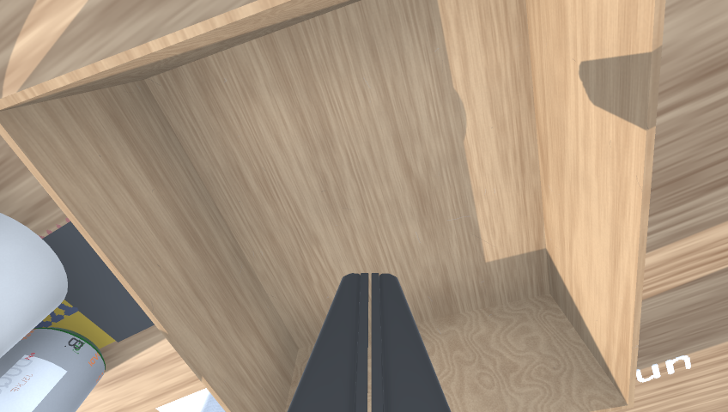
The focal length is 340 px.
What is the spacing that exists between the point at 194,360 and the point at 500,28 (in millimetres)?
169

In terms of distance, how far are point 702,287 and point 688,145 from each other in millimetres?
93

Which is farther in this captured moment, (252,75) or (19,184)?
(19,184)

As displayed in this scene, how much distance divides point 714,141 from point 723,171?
0.71 inches

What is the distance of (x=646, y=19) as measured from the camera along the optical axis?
74 millimetres

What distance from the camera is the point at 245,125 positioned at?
148mm

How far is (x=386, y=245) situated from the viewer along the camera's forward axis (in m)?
0.18

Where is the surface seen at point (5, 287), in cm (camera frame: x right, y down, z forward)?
(-16.7, 3.8, 15.8)

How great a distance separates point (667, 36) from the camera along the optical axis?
0.13 m

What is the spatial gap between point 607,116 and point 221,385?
164 millimetres

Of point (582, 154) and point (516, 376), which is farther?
point (516, 376)

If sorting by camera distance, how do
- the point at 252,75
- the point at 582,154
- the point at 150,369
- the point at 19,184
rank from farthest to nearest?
the point at 150,369 > the point at 19,184 > the point at 252,75 > the point at 582,154

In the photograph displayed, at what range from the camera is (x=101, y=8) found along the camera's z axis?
0.428ft

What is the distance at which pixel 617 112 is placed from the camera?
0.09 meters

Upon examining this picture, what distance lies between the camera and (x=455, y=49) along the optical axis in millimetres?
134

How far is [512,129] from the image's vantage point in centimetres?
14.8

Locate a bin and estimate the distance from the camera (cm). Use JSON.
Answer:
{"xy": [370, 177], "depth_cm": 15.9}

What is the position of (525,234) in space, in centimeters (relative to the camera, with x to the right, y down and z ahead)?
(8.2, 1.5, 17.2)
